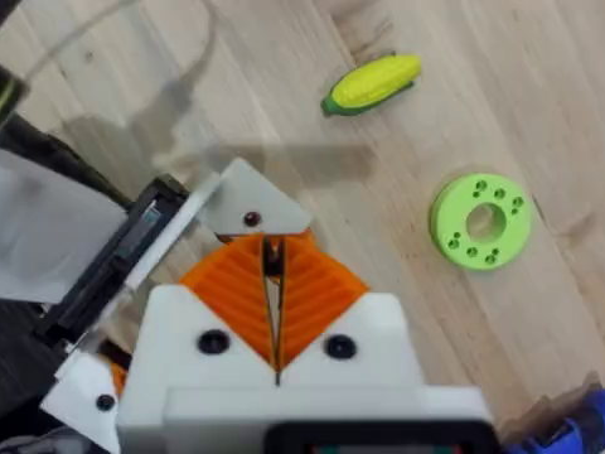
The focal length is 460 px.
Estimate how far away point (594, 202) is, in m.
0.44
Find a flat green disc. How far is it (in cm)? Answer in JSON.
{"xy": [480, 220], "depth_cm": 43.3}
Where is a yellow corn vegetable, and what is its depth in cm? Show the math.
Pixel: (373, 83)
Edge pixels: (323, 108), (420, 60)
Size in pixels = √((420 - 323)² + (108 - 60)²) = 108 px
True size ≈ 9.1 cm
Distance = focal length × true size / size in pixels = 460 × 9.1 / 108 = 38.8 cm
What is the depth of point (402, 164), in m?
0.42
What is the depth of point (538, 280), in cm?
44.7
